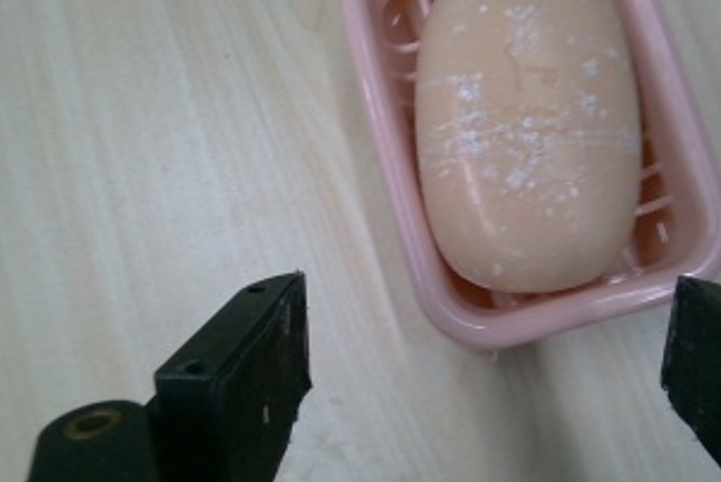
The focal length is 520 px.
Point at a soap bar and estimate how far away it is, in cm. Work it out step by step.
Position in the image: (525, 82)
Opposite edges: (417, 135), (638, 135)
Span in the image = 638 - 417 = 221 px
True span ≈ 5.5 cm
Depth = focal length × true span / span in the image = 520 × 5.5 / 221 = 12.9 cm
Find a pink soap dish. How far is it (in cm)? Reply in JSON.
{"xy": [676, 245], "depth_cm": 14.0}
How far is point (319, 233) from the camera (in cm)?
17.2
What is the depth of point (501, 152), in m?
0.126
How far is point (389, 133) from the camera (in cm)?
14.0
